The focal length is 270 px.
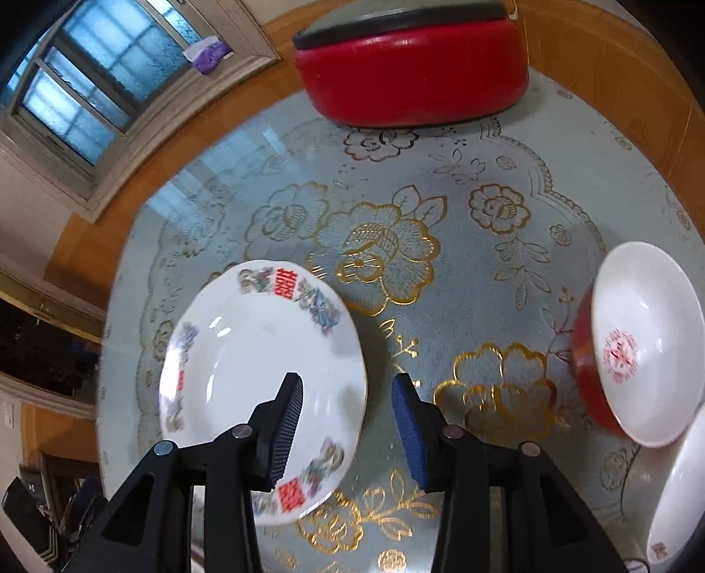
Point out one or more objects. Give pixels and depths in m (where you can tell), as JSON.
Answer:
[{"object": "red pot", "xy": [410, 75]}, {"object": "red bowl", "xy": [588, 374]}, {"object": "bare table", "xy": [440, 211], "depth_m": 0.209}, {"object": "white plate", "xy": [246, 353], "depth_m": 0.222}]

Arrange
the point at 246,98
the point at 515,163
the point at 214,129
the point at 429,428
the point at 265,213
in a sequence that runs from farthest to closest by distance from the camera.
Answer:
the point at 214,129
the point at 246,98
the point at 265,213
the point at 515,163
the point at 429,428

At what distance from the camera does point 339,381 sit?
15.9cm

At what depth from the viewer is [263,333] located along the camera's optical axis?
8.58 inches

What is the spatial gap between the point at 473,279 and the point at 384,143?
0.636 feet

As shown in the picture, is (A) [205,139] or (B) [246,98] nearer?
(B) [246,98]

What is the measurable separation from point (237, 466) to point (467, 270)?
0.185 m

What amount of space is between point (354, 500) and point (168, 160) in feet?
4.782

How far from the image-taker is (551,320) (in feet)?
0.484

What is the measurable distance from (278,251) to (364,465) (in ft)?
0.683

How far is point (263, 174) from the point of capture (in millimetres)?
333

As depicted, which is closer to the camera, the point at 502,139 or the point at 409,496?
the point at 409,496

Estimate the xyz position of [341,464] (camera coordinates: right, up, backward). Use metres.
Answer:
(-0.003, -0.087, -0.133)

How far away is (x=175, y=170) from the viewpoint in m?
1.023

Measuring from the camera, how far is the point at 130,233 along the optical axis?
1.704 feet

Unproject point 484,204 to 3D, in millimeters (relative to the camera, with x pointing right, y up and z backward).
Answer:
(117, 87, -195)

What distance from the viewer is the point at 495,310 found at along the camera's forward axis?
167 mm

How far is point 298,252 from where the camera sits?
25.1cm
